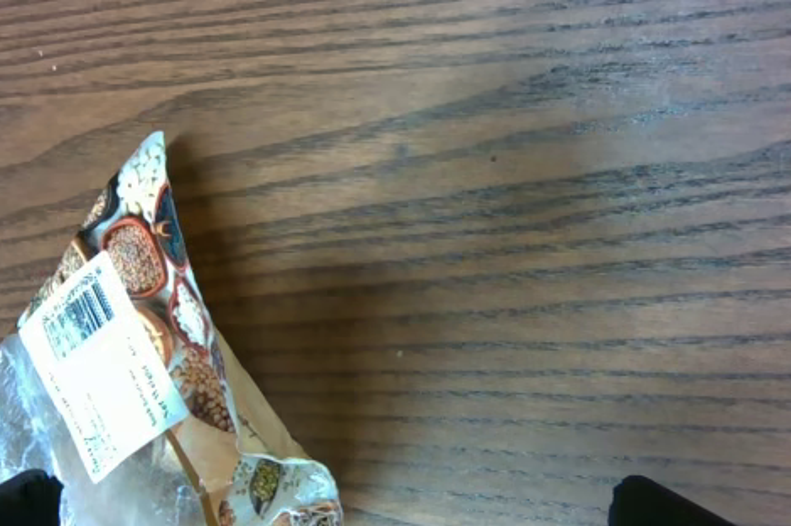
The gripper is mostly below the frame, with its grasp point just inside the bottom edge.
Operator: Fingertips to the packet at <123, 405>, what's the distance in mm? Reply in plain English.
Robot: Something like 70 millimetres.
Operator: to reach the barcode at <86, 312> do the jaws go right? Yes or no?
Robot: No
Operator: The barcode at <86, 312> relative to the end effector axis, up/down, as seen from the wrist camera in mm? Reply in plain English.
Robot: I'd say 10 millimetres up.
